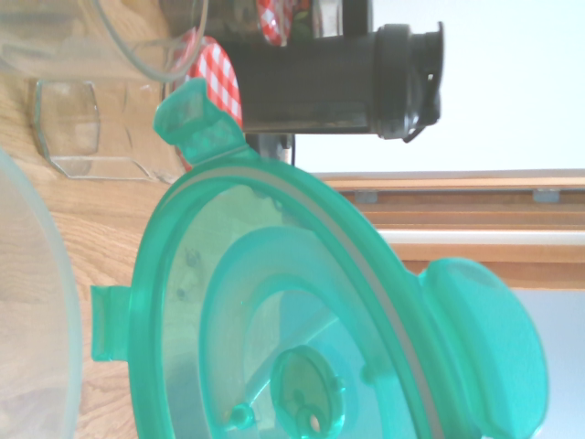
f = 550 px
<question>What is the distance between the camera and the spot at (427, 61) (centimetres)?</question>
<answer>44.9 centimetres.</answer>
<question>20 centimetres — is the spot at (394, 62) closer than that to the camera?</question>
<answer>No.</answer>
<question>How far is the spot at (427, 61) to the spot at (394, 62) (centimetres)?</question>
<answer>2.9 centimetres.</answer>
